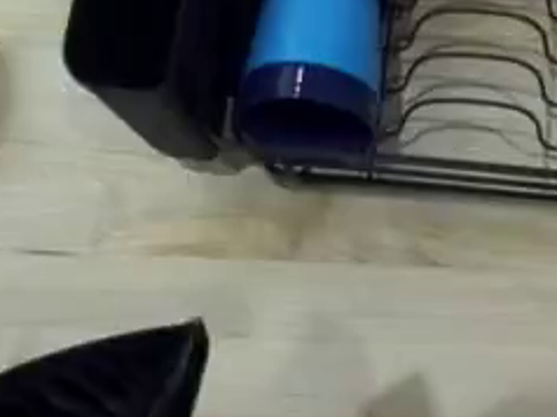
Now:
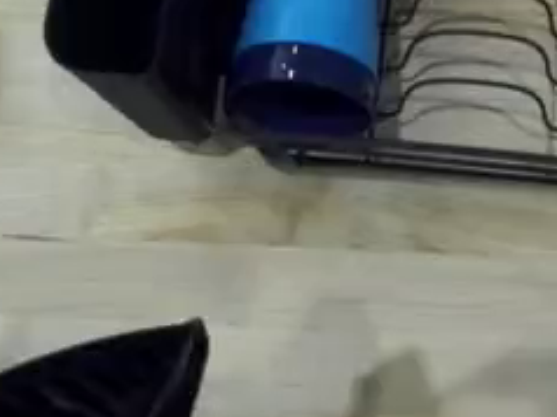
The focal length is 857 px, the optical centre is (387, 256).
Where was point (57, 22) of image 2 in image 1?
[76, 40]
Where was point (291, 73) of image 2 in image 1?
[297, 92]
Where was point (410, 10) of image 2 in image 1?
[411, 35]
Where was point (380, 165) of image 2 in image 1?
[381, 181]
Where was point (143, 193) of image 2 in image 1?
[153, 209]
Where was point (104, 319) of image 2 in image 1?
[113, 331]
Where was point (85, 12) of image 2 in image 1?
[103, 32]
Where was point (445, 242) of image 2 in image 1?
[445, 257]
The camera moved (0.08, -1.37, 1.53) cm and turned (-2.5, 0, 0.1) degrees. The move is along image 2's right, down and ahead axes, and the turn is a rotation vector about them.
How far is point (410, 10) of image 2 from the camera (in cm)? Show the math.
Match in image 1: (411, 35)
Lens distortion: small
With the camera's turn undone = (411, 35) rotated by (2.5, 0, -0.1) degrees = (411, -5)
Shift in y = -5 - 10 = -15 px
Pixels from centre = -5 - 256 = -261 px
Depth = (focal length * move down - pixels from centre * move ahead) / shift = (857 * (-1.37) - (-261) * 1.53) / (-15) = (-1174.09 - (-399.33)) / (-15) = -774.76 / (-15) = 51.7 cm
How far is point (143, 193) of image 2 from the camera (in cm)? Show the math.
Match in image 1: (153, 209)
Lens distortion: small
With the camera's turn undone = (153, 209) rotated by (2.5, 0, -0.1) degrees = (152, 172)
Shift in y = 172 - 193 = -21 px
Pixels from centre = 172 - 256 = -84 px
Depth = (focal length * move down - pixels from centre * move ahead) / shift = (857 * (-1.37) - (-84) * 1.53) / (-21) = (-1174.09 - (-128.52)) / (-21) = -1045.57 / (-21) = 49.8 cm
